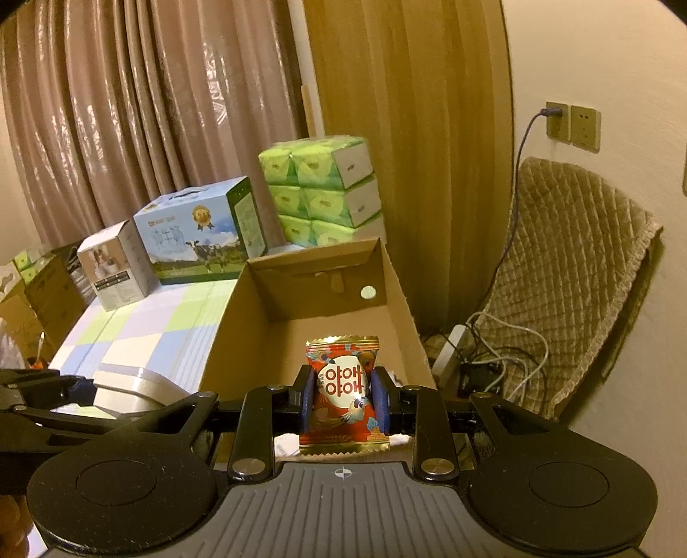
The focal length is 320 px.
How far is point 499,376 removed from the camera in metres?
0.737

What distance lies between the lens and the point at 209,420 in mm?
78

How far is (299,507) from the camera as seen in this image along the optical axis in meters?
0.047

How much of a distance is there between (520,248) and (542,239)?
0.290 ft

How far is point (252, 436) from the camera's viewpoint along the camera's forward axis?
6.8 cm

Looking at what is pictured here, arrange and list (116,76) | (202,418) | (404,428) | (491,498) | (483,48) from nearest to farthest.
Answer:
(491,498)
(202,418)
(404,428)
(483,48)
(116,76)

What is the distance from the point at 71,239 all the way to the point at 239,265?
1.652 metres

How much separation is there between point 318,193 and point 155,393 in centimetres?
54.3

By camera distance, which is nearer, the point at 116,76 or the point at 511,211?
the point at 511,211

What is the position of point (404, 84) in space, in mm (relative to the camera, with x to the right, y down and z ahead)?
(142, -484, 607)

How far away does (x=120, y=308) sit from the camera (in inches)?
26.87

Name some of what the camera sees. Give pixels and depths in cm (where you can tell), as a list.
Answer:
- red snack packet (342,386): 13.5 cm
- open cardboard box (399,298)

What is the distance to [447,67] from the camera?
58.8cm

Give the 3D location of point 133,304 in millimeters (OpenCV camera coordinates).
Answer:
(-524, 17, 690)

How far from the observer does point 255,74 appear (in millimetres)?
1188

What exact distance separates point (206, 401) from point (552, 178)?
72.9cm

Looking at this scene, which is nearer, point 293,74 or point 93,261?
point 93,261

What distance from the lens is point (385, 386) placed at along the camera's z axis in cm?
11.4
